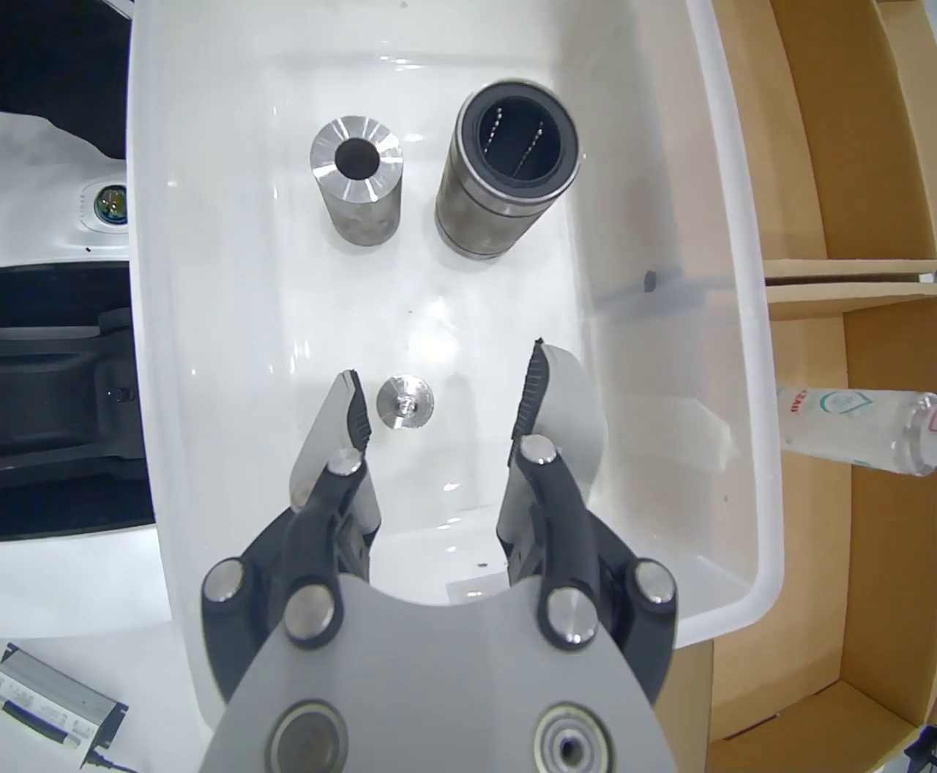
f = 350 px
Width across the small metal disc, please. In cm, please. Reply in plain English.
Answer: 3.1 cm
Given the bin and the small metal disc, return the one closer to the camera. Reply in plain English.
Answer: The bin is nearer.
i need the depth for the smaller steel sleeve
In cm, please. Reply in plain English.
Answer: Estimated at 15.0 cm.
